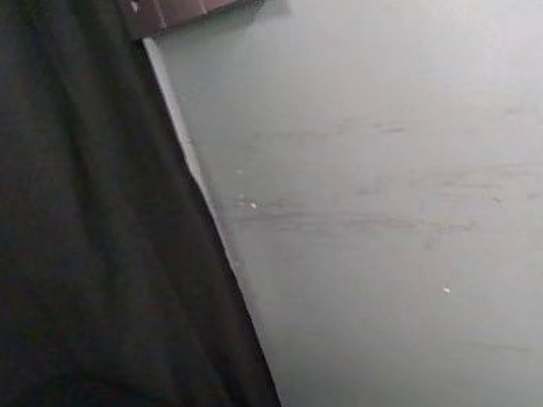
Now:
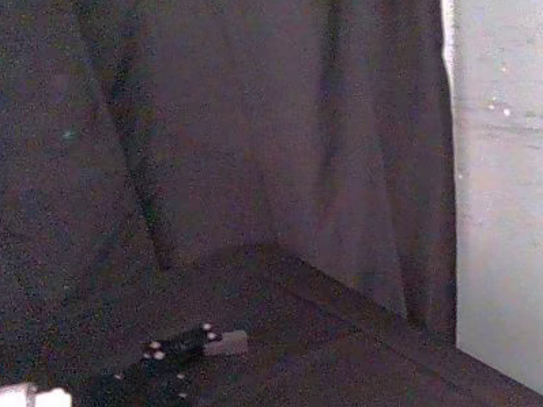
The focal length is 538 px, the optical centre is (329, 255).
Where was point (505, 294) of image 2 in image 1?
[304, 354]
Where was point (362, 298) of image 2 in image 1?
[159, 405]
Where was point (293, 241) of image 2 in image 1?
[96, 363]
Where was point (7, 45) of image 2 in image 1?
out of view
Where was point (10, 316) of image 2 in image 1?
out of view
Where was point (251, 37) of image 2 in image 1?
out of view
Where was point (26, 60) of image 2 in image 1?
out of view
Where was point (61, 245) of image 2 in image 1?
out of view
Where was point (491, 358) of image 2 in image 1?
out of view
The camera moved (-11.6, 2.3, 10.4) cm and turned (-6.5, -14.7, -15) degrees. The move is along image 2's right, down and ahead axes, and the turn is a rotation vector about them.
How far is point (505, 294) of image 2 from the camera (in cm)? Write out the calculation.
In image 1: (304, 354)
Lens distortion: small
Without the rotation = (304, 354) rotated by (6.5, 14.7, 15) degrees = (424, 302)
Parallax in x = 424 - 505 = -81 px
Pixels from centre = 424 - 329 = 95 px
Depth = (focal length * move right - pixels from centre * move ahead) / parallax = (538 * (-11.6) - 95 * 10.4) / (-81) = (-6240.8 - 988) / (-81) = -7228.8 / (-81) = 89.2 cm
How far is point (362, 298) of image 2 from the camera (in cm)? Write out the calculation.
In image 1: (159, 405)
Lens distortion: small
Without the rotation = (159, 405) rotated by (6.5, 14.7, 15) degrees = (280, 307)
Parallax in x = 280 - 362 = -82 px
Pixels from centre = 280 - 329 = -49 px
Depth = (focal length * move right - pixels from centre * move ahead) / parallax = (538 * (-11.6) - (-49) * 10.4) / (-82) = (-6240.8 - (-509.6)) / (-82) = -5731.2 / (-82) = 69.9 cm
